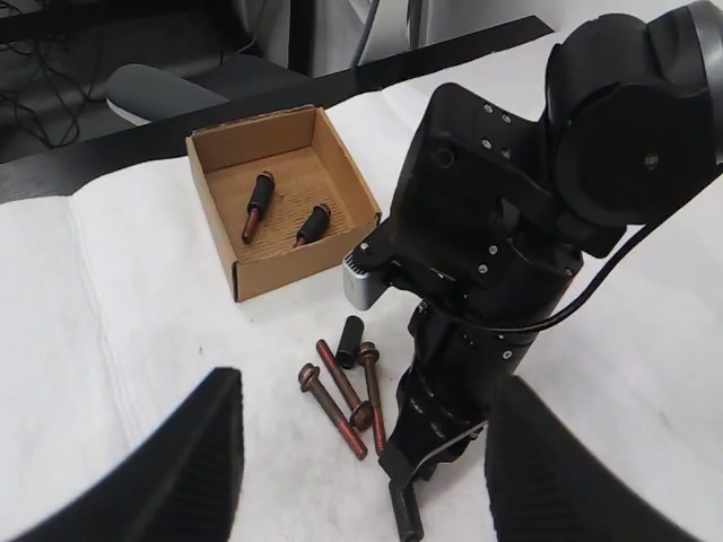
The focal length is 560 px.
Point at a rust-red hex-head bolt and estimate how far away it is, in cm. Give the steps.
Location: (367, 360)
Endpoints: (367, 342), (375, 449)
Apparent size = √((375 - 367)² + (449 - 342)²) = 107 px
Real size ≈ 7.4 cm
Depth = focal length × real size / apparent size = 560 × 7.4 / 107 = 38.7 cm
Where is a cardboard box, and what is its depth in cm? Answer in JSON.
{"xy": [295, 143], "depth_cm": 57.5}
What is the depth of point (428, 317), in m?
0.312
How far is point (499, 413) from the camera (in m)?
0.110
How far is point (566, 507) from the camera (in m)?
0.080
